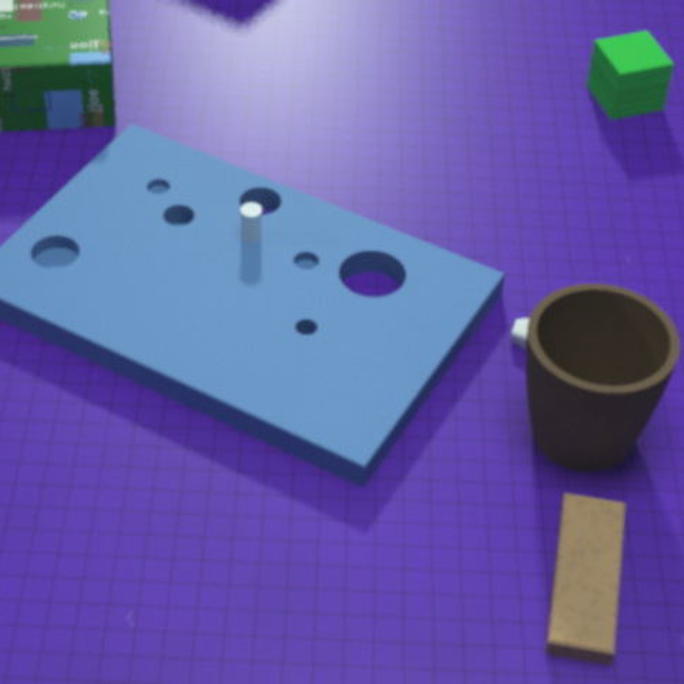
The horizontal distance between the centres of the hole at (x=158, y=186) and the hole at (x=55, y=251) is 5 cm.
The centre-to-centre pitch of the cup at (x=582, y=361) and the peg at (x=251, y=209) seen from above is 14 cm.
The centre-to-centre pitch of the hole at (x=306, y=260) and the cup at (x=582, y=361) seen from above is 12 cm.
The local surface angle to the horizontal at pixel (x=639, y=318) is 86°.
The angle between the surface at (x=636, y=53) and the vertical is 90°.
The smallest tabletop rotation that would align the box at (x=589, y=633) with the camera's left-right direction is 80°.
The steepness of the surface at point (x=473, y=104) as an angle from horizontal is 0°.
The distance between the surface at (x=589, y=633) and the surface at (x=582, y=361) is 11 cm.
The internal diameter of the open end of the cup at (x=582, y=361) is 4 cm.
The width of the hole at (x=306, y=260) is 1 cm.
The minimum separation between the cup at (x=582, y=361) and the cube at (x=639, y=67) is 15 cm.
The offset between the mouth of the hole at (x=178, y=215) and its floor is 1 cm.
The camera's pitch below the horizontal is 46°.
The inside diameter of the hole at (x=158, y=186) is 1 cm.
